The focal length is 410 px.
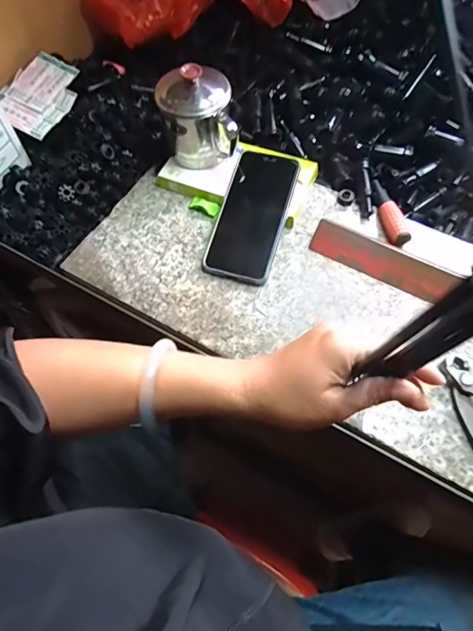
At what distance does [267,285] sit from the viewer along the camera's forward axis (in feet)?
1.463

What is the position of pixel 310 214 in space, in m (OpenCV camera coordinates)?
(0.090, -0.123, 0.495)

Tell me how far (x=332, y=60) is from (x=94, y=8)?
33.9cm

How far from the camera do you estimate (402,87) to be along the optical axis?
509mm

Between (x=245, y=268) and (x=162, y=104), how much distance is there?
21.2 centimetres

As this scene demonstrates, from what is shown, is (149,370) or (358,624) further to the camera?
(358,624)

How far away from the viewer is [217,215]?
486 millimetres

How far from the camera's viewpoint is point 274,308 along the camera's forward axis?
434 mm

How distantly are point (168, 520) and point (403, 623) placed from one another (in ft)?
0.970

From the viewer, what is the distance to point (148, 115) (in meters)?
0.545

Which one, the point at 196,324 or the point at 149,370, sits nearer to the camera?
the point at 149,370

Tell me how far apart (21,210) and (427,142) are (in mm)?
506

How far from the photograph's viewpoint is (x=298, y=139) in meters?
0.535

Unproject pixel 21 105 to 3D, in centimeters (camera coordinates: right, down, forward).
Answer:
(-27.9, -27.2, 52.6)

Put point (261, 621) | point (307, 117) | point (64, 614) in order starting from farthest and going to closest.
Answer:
point (307, 117), point (261, 621), point (64, 614)

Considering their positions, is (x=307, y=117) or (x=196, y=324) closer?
(x=196, y=324)

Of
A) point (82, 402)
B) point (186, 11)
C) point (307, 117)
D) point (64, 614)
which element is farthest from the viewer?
point (186, 11)

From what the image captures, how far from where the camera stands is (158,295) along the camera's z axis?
443 mm

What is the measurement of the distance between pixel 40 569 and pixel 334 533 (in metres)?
0.874

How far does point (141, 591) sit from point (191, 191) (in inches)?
16.33

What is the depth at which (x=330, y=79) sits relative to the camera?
0.530m

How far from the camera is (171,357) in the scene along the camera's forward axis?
11.87 inches

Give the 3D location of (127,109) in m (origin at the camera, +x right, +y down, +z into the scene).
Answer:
(-0.147, -0.277, 0.546)
